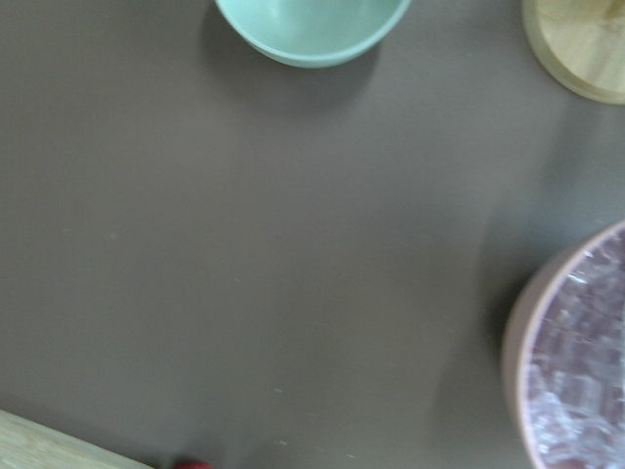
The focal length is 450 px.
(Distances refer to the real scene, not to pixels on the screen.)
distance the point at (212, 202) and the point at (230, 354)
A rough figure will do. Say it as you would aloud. One hundred fourteen millimetres.
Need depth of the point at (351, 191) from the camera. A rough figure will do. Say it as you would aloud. Three hundred thirty-seven millimetres.
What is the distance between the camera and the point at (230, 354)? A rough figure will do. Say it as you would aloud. Three hundred thirty-five millimetres.
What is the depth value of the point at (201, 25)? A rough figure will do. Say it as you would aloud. Three hundred thirty-nine millimetres.
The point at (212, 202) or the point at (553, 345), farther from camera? The point at (212, 202).
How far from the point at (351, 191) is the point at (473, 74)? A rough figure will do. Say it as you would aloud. One hundred twenty-seven millimetres.
